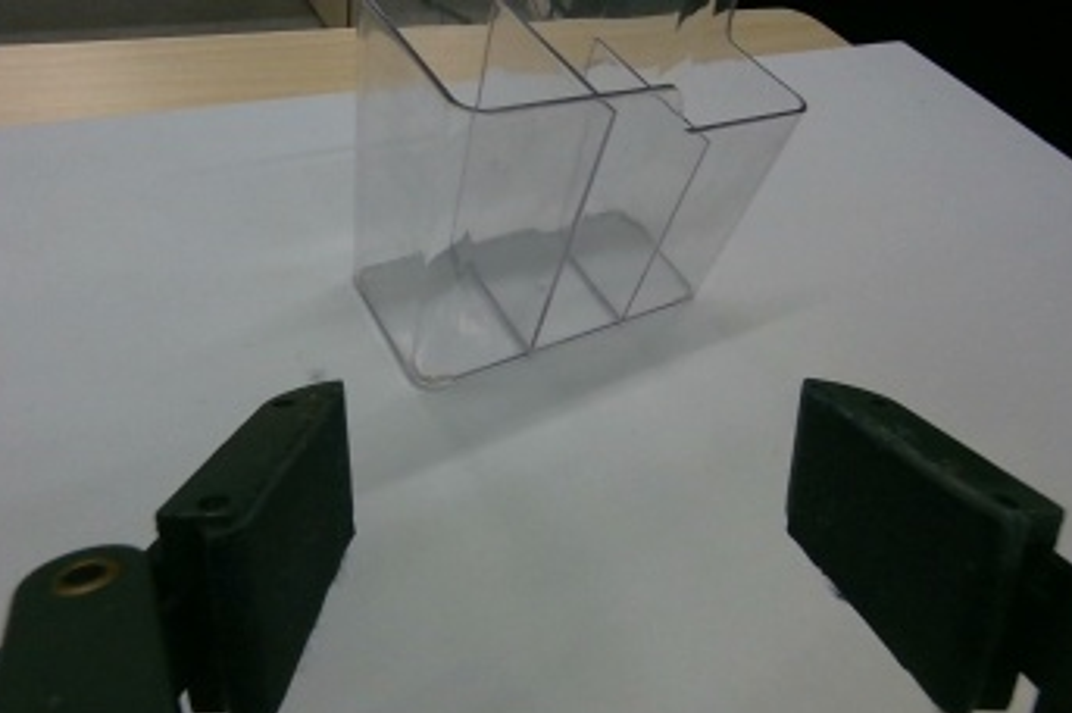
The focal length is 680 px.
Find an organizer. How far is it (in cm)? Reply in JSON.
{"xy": [570, 142], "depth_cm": 16.3}
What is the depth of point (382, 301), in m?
0.226
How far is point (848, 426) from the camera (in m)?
0.087
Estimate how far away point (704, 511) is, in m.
0.216
